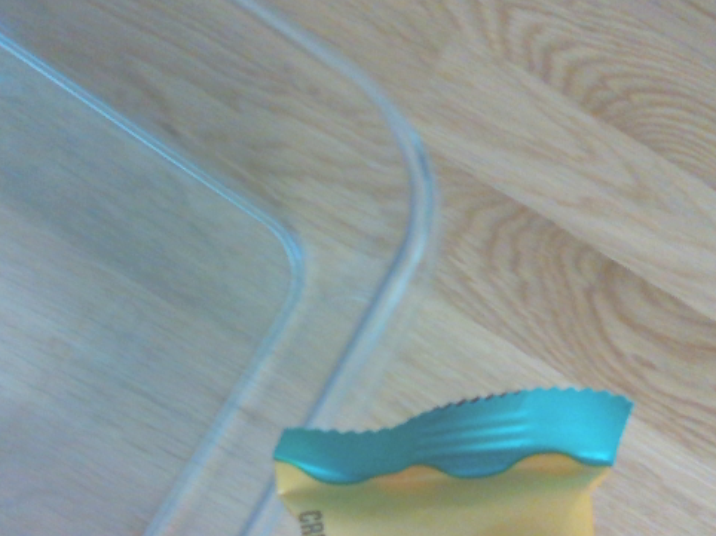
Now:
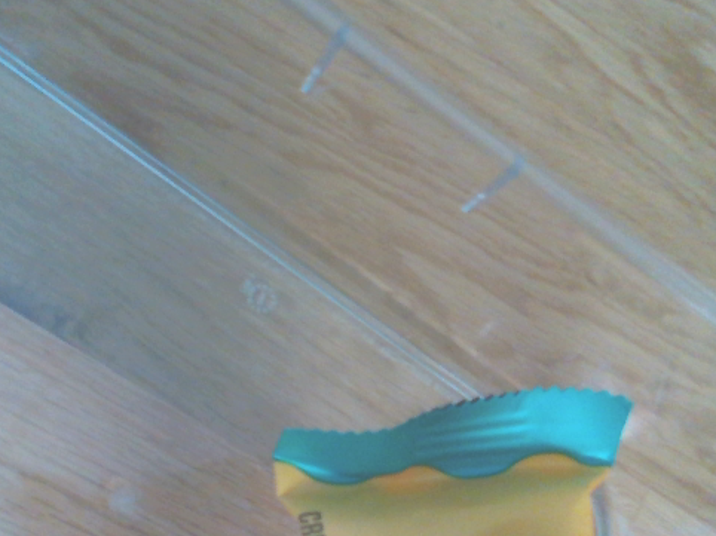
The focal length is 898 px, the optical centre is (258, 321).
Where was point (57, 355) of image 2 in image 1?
out of view
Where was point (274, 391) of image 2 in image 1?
[17, 156]
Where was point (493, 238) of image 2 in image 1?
[212, 52]
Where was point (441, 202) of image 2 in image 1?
[168, 24]
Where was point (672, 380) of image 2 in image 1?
[362, 164]
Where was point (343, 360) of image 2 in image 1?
[78, 136]
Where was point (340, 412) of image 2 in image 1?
[74, 174]
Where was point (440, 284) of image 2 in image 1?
[164, 84]
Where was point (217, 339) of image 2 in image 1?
out of view
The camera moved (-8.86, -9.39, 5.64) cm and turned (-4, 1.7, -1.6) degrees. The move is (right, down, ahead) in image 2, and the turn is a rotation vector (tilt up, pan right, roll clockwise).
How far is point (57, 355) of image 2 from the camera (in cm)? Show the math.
Same point in image 1: out of view, so can't triangulate
Depth ≈ 21.7 cm
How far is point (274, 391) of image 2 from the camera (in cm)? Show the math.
Same point in image 1: (17, 156)
Lens distortion: small
With the camera's turn undone = (17, 156) rotated by (4, -1.7, 1.6) degrees = (-10, 81)
Shift in y = 81 - 391 = -310 px
Pixels from centre = 81 - 321 = -240 px
Depth = (focal length × move down - pixels from centre × move ahead) / shift = (898 × (-9.39) - (-240) × 5.64) / (-310) = (-8432.22 - (-1353.6)) / (-310) = -7078.62 / (-310) = 22.8 cm
